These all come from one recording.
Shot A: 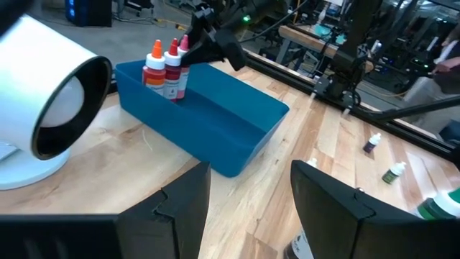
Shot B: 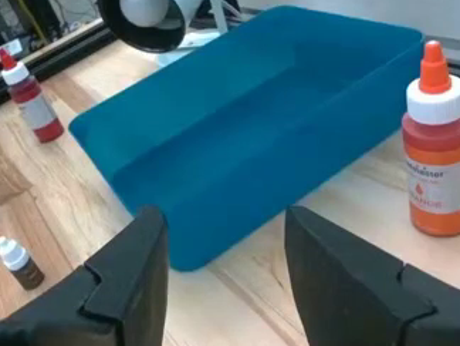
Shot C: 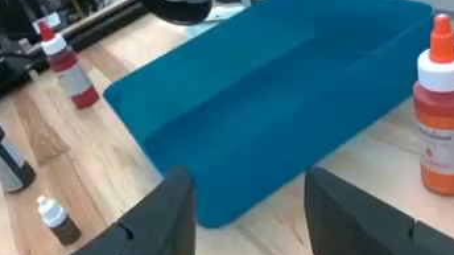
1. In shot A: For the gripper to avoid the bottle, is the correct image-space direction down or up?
down
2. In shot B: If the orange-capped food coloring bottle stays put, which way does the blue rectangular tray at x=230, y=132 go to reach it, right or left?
right
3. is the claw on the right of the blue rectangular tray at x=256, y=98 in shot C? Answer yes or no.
no
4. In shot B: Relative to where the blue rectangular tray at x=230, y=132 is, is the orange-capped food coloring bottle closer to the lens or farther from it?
closer
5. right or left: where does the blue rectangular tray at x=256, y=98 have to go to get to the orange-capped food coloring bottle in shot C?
right
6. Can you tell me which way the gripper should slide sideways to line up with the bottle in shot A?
left
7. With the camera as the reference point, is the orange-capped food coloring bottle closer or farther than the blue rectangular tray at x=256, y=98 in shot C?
closer
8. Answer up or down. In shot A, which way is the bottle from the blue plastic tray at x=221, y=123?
up
